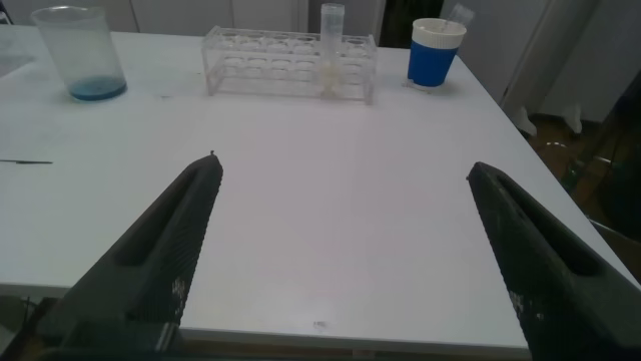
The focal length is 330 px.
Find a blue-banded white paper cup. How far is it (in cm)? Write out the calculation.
Location: (437, 34)
Endpoints: (433, 87), (440, 19)
Span in pixels = √((440 - 433)² + (87 - 19)²) = 68 px
True span ≈ 10.2 cm
Distance from the camera = focal length × true span / span in pixels = 330 × 10.2 / 68 = 49.5 cm
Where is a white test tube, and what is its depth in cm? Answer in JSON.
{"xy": [335, 25], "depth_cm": 43.1}
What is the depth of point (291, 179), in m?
0.34
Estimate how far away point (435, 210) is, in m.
0.32
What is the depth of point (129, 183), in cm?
32.7
